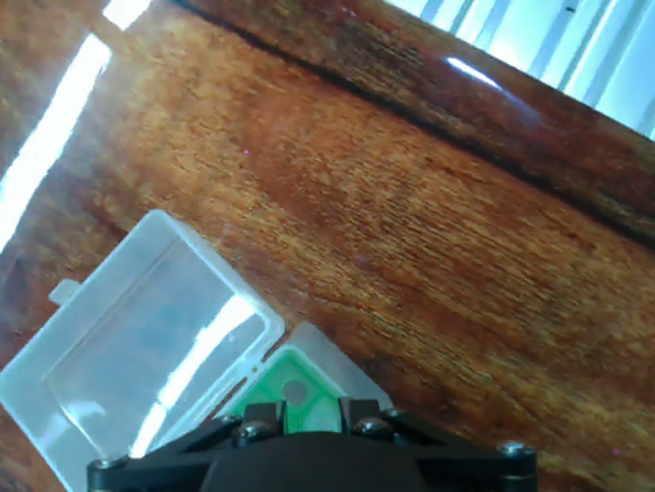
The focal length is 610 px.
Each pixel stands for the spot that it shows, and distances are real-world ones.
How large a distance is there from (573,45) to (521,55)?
3.4 cm

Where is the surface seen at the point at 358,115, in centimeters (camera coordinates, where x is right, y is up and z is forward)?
(2.0, 8.6, 40.7)

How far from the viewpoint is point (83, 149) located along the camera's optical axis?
410mm

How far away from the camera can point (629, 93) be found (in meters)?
0.41

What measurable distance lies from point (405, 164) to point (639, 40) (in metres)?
0.17

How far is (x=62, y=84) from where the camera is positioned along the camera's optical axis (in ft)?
1.34

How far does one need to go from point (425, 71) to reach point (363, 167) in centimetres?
7.5

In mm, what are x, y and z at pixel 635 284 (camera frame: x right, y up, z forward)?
(200, -25, 405)

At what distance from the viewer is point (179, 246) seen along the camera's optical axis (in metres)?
0.40

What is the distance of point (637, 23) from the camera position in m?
0.41

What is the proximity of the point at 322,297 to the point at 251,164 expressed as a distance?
10.0 centimetres

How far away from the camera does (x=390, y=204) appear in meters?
0.41

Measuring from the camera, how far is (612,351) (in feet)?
1.33

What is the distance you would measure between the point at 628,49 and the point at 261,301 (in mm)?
291

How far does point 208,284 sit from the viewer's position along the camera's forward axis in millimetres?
402

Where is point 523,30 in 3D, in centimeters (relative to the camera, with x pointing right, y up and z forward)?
(12.8, 14.1, 40.6)

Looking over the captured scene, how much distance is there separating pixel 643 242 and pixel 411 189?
154 millimetres

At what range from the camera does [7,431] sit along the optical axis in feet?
1.35
